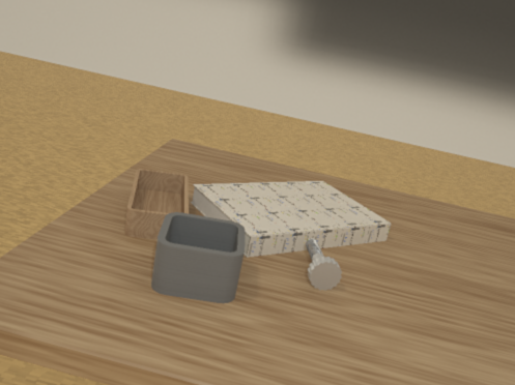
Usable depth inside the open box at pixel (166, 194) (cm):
3.0 centimetres
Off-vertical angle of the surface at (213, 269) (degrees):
0°
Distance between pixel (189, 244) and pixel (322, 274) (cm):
15.9 centimetres
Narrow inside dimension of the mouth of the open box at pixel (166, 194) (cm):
6.5 centimetres
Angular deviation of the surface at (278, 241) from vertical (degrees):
0°
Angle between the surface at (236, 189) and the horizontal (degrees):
0°
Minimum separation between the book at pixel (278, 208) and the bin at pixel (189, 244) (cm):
3.5 centimetres
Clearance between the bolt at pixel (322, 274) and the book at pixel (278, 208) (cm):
1.3 centimetres
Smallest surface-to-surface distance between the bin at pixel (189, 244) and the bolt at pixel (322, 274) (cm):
8.2 centimetres
